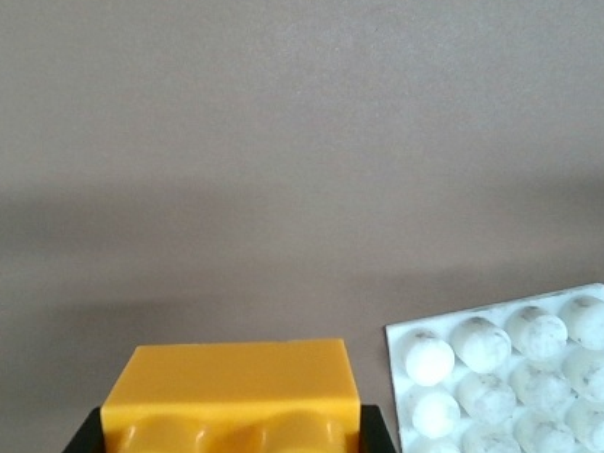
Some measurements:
farther from camera: the spot at pixel (384, 349) or the yellow block seen at (233, 450)? Use a full sentence.
Looking at the spot at pixel (384, 349) and the yellow block seen at (233, 450), the one further back is the spot at pixel (384, 349).
please estimate depth for the spot at pixel (513, 305)
A rough figure will do. Use a full sentence.
The distance between the lens and the spot at pixel (513, 305) is 0.31 metres.
Which is nearest the camera out of the spot at pixel (58, 19) and the spot at pixel (465, 317)? Use a full sentence.
Comparing how far the spot at pixel (58, 19) and the spot at pixel (465, 317) are from the camera, the nearer is the spot at pixel (58, 19).
Is the spot at pixel (299, 199) more distant from the camera than 0.7 metres?
no
